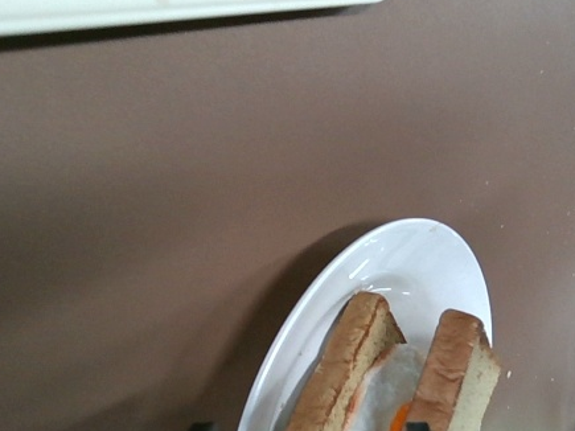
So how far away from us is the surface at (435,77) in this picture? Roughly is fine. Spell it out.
three hundred nineteen millimetres

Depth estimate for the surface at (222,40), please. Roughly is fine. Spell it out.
two hundred eight millimetres

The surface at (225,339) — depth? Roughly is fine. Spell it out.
two hundred nineteen millimetres

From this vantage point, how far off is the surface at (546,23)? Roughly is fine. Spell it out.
four hundred thirty-eight millimetres

